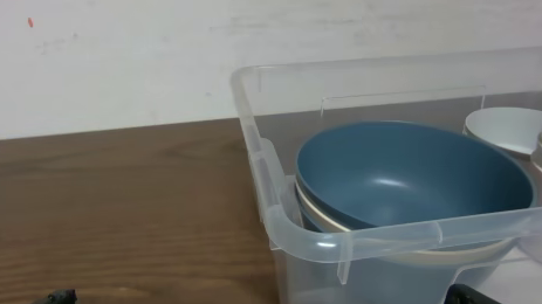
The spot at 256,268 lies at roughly 13.0 inches from the camera.
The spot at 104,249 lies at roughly 13.9 inches from the camera.
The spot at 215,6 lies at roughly 21.6 inches from the camera.
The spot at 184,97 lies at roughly 23.6 inches from the camera.
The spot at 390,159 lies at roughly 14.1 inches from the camera.
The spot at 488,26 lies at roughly 24.9 inches from the camera.
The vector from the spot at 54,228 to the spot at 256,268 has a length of 8.7 inches.
